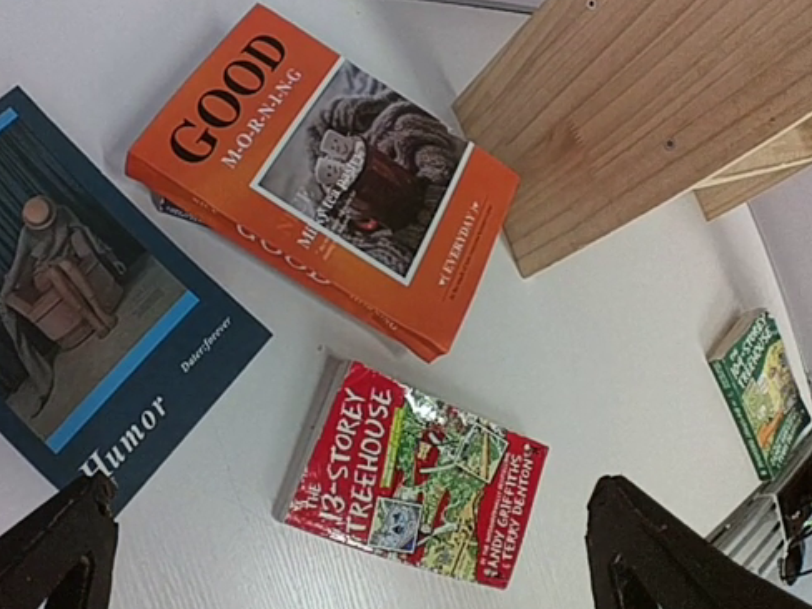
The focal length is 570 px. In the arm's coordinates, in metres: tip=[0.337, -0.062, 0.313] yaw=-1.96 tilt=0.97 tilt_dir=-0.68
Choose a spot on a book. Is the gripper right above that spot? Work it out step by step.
Book: at (69, 318)
Where the gripper would land: (184, 489)
Gap right in the picture: about -0.089 m
Gap up in the picture: about 0.100 m
Picture right, in the arm's axes = (cos(yaw), sin(yaw)) = (cos(-1.96), sin(-1.96)) = (-0.379, -0.925)
Picture up, in the arm's axes = (-sin(yaw), cos(yaw)) = (0.925, -0.379)
Move = gap right * picture right + gap up * picture up = -0.089 * (-0.379, -0.925) + 0.100 * (0.925, -0.379) = (0.126, 0.044) m
New position = tip + move = (0.337, -0.062) + (0.126, 0.044) = (0.463, -0.018) m
Distance to move = sqrt(0.126^2 + 0.044^2) = 0.133 m
Lined up (within 0.02 m)? 0.133 >= 0.02, so no
